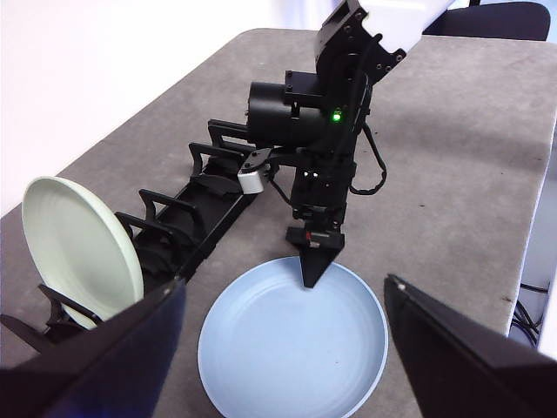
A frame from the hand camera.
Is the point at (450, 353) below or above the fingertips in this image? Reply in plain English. In the image, the point at (450, 353) is below the fingertips.
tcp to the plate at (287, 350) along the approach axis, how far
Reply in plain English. 9.2 in.
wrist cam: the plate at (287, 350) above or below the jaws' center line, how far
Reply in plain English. Shift 8.7 in down to line up.
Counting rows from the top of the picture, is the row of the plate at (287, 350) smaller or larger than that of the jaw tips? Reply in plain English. The row number is larger for the plate at (287, 350).
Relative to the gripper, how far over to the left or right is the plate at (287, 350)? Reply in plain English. Looks like 0.1 in right.
